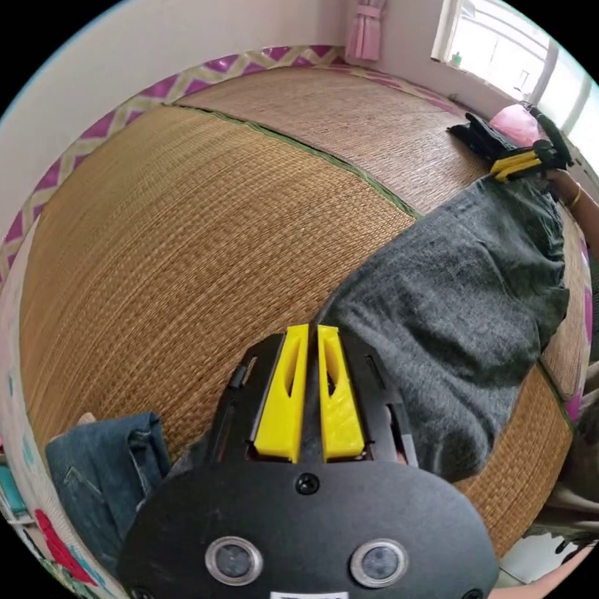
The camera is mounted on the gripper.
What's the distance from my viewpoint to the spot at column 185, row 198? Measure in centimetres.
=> 37.1 centimetres from the camera.
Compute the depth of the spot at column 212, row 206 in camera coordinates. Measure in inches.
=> Around 13.8 inches.
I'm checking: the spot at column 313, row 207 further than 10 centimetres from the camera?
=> Yes.
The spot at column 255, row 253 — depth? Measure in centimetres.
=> The spot at column 255, row 253 sits about 30.2 centimetres away.
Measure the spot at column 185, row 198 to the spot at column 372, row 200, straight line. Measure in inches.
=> approx 14.4 inches
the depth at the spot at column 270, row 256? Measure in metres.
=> Around 0.298 metres.
